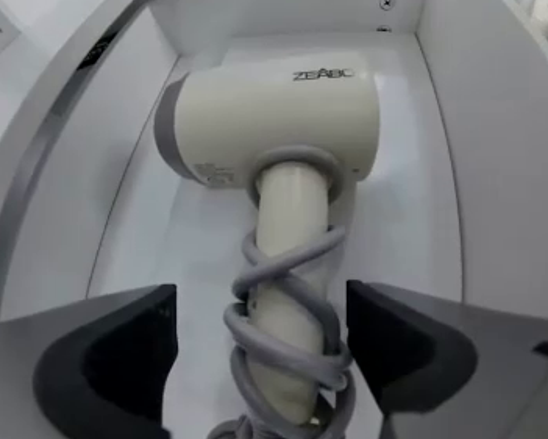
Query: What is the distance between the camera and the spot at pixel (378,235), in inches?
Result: 5.9
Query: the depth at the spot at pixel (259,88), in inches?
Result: 3.9
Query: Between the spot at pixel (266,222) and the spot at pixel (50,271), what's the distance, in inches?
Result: 7.4
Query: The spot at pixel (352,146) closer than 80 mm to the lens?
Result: No.
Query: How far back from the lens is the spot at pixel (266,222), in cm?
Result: 10.2
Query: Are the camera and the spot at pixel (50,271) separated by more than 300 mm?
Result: No.
